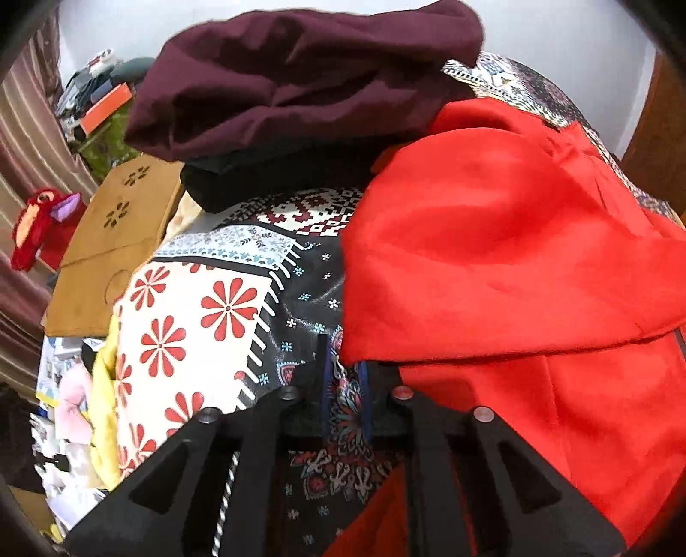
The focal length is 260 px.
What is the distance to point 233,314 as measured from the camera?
0.478ft

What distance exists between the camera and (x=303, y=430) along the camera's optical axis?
68 millimetres

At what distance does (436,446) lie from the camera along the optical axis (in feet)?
0.182

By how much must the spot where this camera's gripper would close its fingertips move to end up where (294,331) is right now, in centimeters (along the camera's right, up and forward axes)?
(-2.7, 0.5, 1.5)

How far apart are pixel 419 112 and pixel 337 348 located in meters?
0.161

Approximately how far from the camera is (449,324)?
100 mm

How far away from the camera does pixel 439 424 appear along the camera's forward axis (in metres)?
0.063

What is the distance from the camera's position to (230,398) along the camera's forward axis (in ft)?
0.405

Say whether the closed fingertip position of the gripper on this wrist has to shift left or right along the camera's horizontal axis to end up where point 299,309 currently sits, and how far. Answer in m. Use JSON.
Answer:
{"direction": "left", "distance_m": 0.026}

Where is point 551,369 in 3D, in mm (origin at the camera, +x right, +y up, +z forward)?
(88, -39, 82)

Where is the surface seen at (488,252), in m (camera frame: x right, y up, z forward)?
(0.079, 0.014, 0.129)

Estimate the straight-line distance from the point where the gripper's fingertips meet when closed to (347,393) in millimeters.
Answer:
27

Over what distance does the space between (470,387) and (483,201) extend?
10.0cm

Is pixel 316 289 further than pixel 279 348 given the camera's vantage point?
Yes

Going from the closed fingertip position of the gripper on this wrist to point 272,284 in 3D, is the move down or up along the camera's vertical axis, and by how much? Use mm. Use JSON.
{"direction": "up", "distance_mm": 31}

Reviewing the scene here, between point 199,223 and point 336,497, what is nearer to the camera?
point 336,497

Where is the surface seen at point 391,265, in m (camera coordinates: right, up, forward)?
(0.022, 0.006, 0.122)

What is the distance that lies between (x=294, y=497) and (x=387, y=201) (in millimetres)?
174

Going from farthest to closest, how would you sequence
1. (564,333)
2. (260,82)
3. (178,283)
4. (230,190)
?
(230,190)
(178,283)
(260,82)
(564,333)

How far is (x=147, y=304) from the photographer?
0.479 feet

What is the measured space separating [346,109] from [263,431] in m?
0.167

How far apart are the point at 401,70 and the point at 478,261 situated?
12.8 cm

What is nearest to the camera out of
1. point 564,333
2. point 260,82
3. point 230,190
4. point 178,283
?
point 564,333

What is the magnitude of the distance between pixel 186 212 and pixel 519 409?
40.7 centimetres

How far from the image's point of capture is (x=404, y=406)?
73 millimetres

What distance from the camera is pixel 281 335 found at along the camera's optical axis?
143mm

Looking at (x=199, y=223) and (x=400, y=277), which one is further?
(x=199, y=223)
